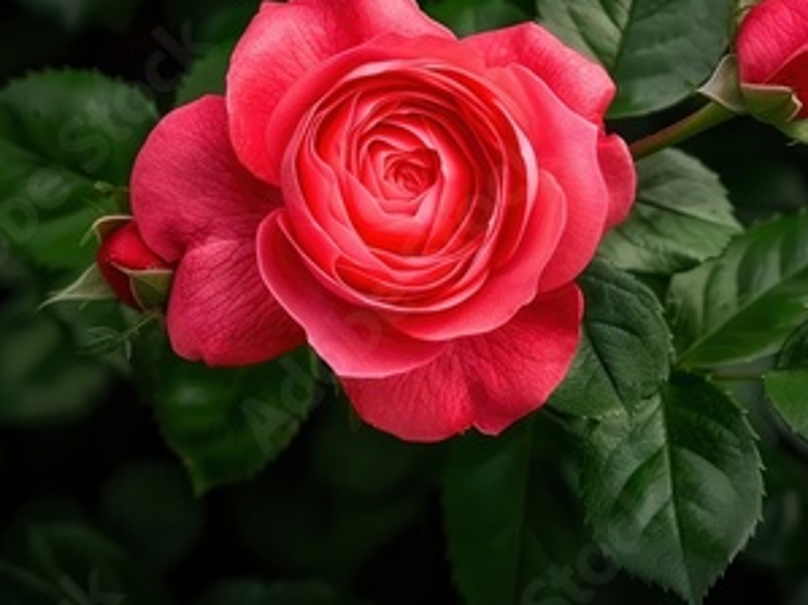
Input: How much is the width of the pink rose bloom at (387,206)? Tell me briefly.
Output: Roughly 2.9 in.
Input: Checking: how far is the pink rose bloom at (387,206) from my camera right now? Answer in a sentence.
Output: The camera is 13.6 in from the pink rose bloom at (387,206).
